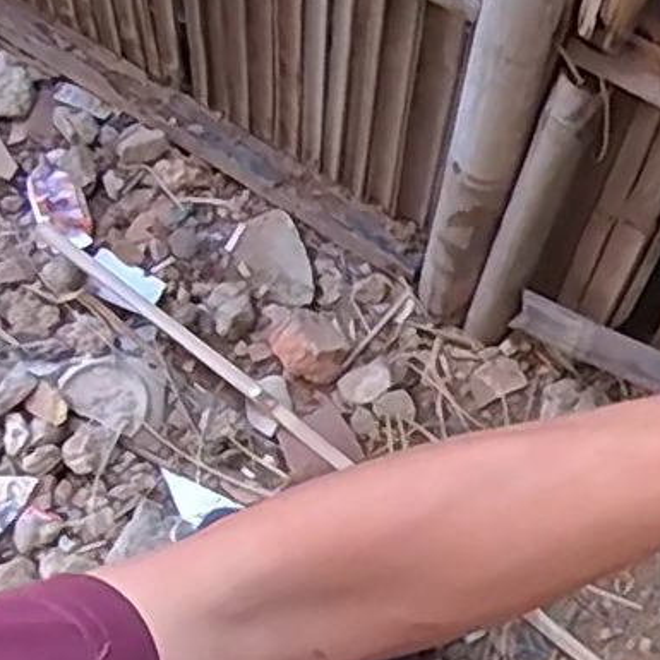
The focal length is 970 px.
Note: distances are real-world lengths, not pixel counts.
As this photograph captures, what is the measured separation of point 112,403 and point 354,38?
50.4 centimetres

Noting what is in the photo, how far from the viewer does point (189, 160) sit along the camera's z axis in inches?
52.66

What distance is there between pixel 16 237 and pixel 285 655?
41.66 inches

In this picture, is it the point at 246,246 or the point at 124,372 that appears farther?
the point at 246,246

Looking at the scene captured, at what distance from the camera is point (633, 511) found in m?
0.332

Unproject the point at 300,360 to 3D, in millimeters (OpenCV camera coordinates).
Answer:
(-35, 37, 1159)

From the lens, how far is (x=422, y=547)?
338 millimetres

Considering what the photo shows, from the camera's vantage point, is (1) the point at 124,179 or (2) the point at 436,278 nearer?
(2) the point at 436,278

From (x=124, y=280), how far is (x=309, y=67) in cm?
36.0

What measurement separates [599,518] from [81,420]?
886mm

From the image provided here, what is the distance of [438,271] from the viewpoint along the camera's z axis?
3.783 ft

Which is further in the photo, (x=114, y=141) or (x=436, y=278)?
(x=114, y=141)

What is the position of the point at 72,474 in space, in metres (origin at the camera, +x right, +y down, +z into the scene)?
(-0.299, 0.167, 1.113)

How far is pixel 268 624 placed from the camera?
33.6 centimetres

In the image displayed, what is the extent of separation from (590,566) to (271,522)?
0.374 feet

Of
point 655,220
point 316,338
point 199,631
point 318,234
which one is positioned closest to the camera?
point 199,631

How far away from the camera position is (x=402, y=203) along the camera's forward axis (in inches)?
49.20

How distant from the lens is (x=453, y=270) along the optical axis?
1.129 m

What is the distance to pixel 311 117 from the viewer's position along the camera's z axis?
1.230 m

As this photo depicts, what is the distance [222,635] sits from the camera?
32.9 cm

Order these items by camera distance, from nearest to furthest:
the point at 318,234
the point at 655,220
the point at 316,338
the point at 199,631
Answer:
the point at 199,631, the point at 655,220, the point at 316,338, the point at 318,234

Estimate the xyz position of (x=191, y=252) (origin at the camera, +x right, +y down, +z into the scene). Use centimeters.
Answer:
(-18.5, -10.2, 128.8)

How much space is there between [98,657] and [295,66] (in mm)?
987
